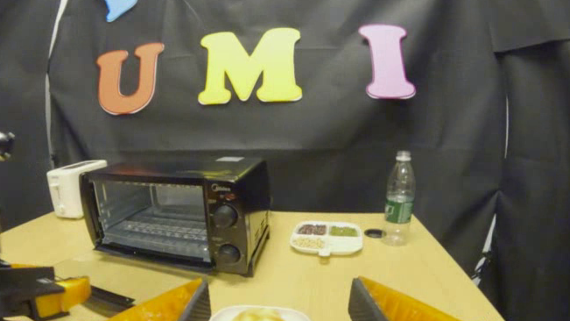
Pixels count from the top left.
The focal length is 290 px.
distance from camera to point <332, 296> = 40 cm.
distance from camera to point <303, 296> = 40 cm.
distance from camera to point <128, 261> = 47 cm.
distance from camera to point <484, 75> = 76 cm.
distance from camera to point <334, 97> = 87 cm.
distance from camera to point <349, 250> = 53 cm.
